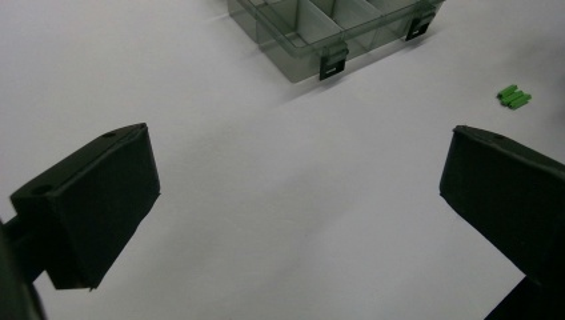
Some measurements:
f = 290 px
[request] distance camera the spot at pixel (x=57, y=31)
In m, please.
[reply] 0.276m.
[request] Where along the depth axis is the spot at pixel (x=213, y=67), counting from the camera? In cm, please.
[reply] 26.9cm.
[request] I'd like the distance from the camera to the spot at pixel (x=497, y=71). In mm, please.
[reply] 297mm.
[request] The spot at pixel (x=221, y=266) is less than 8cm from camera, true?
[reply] No.
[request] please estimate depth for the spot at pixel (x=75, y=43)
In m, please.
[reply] 0.270m.
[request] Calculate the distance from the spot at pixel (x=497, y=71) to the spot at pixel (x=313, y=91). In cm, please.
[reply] 20.0cm.
